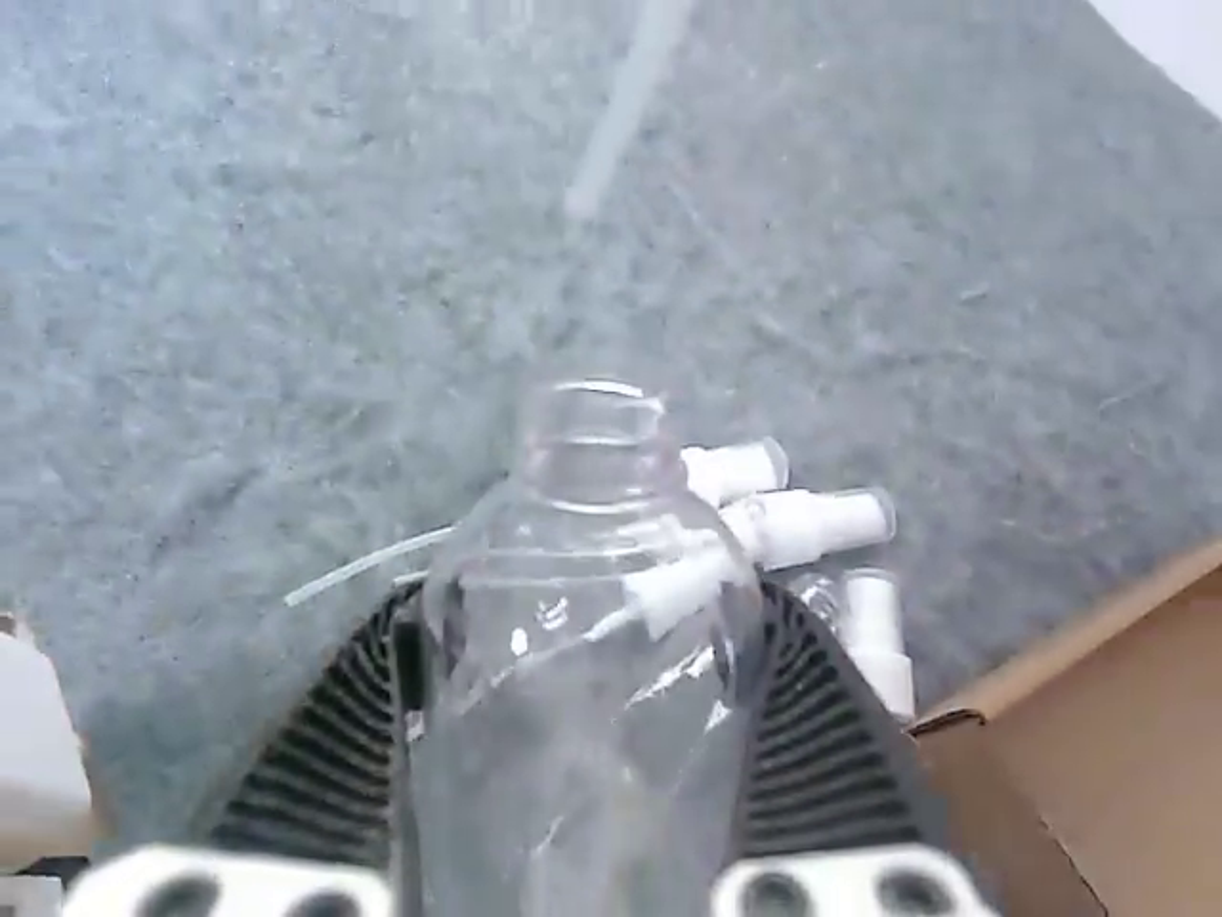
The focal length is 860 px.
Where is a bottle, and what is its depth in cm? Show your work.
Position in the image: (579, 749)
Opposite edges: (431, 641), (756, 662)
Apparent size = sqrt((756 - 431)**2 + (662 - 641)**2) = 326 px
Physical size ~ 4.4 cm
Distance from the camera = focal length * physical size / apparent size = 860 * 4.4 / 326 = 11.6 cm
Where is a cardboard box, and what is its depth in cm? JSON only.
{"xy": [1075, 763], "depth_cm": 24.2}
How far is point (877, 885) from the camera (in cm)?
7.7
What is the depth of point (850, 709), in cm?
9.8
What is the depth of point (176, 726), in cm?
22.0
